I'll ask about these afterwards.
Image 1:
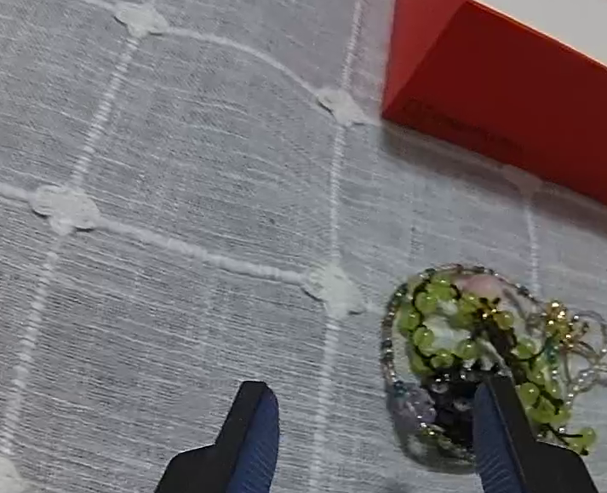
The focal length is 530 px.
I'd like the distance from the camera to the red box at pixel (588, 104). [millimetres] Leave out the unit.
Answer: 179
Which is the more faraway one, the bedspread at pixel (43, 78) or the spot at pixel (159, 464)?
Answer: bedspread at pixel (43, 78)
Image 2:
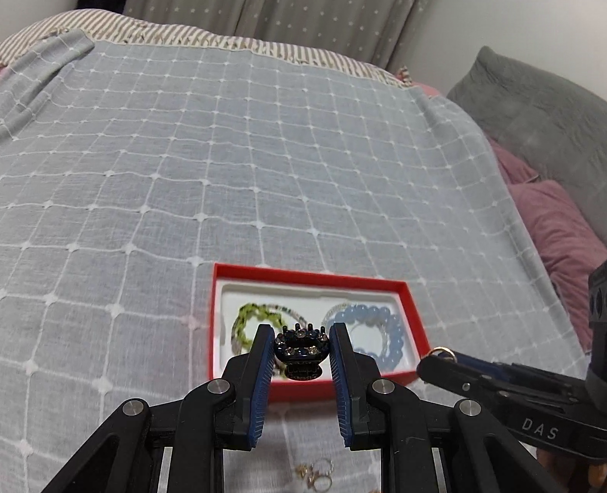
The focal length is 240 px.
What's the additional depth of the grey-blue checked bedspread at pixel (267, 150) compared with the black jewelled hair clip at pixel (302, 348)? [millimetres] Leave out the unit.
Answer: 383
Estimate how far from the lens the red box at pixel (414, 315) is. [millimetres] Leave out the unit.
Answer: 239
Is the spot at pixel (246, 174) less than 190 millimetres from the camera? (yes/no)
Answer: no
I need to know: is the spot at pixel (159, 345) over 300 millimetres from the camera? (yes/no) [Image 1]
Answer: no
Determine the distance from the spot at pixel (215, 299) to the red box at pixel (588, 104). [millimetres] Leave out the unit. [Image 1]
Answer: 128
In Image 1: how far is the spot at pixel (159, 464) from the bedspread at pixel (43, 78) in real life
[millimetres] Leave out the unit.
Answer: 108
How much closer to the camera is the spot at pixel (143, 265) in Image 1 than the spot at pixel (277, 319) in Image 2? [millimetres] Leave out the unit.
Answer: 60
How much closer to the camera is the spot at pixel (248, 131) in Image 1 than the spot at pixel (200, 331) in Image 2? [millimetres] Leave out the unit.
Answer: 43
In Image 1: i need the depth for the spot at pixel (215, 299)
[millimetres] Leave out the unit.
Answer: 153
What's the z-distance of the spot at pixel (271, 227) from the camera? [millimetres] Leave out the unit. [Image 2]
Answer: 342
